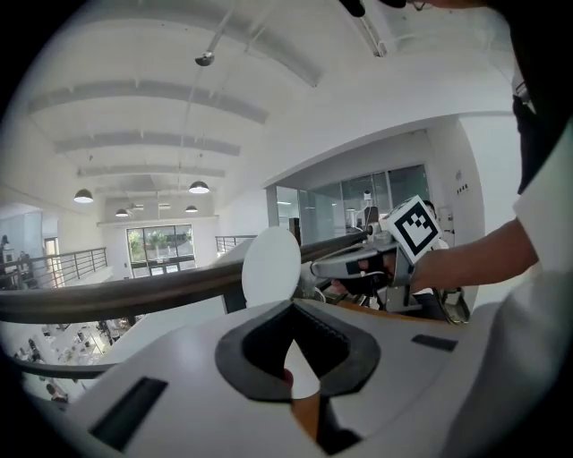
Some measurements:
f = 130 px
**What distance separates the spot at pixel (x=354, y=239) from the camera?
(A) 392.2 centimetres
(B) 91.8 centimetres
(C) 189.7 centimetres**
(B)

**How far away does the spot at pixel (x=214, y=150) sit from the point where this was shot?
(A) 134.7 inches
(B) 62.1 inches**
(A)

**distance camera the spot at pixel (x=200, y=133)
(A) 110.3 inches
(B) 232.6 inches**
(A)

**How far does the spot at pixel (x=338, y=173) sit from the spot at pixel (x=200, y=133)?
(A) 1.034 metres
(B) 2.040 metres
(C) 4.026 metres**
(C)

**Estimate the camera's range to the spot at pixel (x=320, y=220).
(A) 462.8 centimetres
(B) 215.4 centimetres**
(A)

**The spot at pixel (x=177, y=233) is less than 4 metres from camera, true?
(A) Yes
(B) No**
(B)

